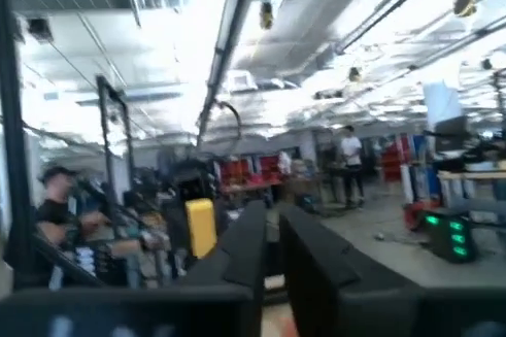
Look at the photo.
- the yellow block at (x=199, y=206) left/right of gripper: Left.
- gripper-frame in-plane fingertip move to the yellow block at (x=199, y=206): Left: 0.07 m; down: 0.16 m.
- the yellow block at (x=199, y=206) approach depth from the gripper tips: 0.30 m.
